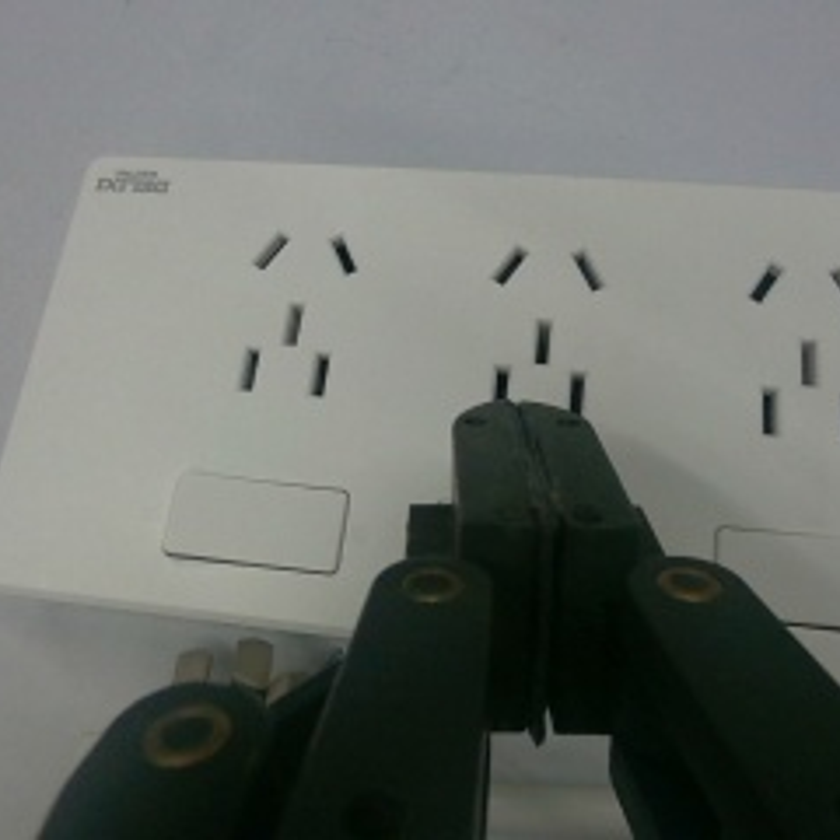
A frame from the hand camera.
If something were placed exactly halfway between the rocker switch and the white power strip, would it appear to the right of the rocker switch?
yes
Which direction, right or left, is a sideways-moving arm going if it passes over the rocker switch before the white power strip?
right
